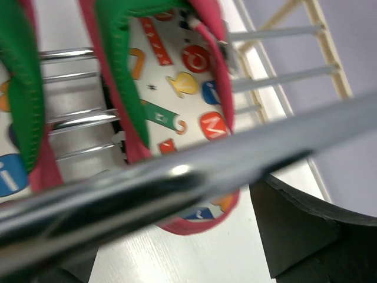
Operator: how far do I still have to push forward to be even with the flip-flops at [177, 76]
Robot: 0.070 meters
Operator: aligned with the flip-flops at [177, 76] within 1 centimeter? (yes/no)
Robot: No
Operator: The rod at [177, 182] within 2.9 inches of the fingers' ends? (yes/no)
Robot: Yes
